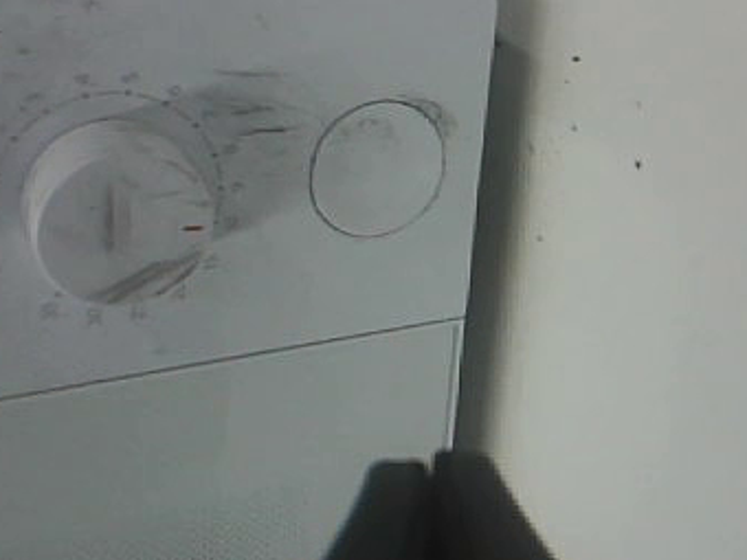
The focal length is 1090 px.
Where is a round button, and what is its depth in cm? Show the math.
Position in the image: (376, 163)
Edges: (378, 102), (378, 236)
Size in the image = 236 - 102 = 134 px
Physical size: about 3.4 cm
Depth = focal length * physical size / size in the image = 1090 * 3.4 / 134 = 27.7 cm
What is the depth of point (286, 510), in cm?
30.1
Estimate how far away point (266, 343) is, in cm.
27.5
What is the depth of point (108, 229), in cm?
22.6
